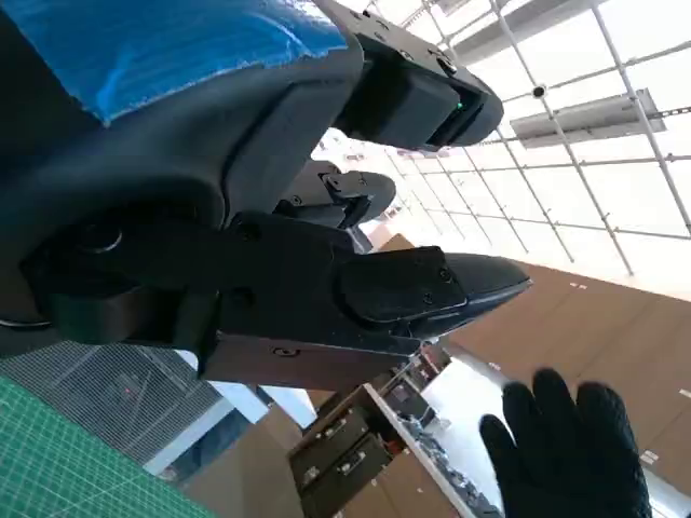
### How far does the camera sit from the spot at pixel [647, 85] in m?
~2.02 m

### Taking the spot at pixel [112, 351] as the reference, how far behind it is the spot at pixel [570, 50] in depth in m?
~1.27 m

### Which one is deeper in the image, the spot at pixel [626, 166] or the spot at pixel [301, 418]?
The spot at pixel [626, 166]

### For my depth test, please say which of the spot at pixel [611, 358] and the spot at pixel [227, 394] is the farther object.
The spot at pixel [611, 358]

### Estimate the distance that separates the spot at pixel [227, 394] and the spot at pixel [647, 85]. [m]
~2.34 m

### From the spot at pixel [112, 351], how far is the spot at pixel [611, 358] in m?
~2.05 m

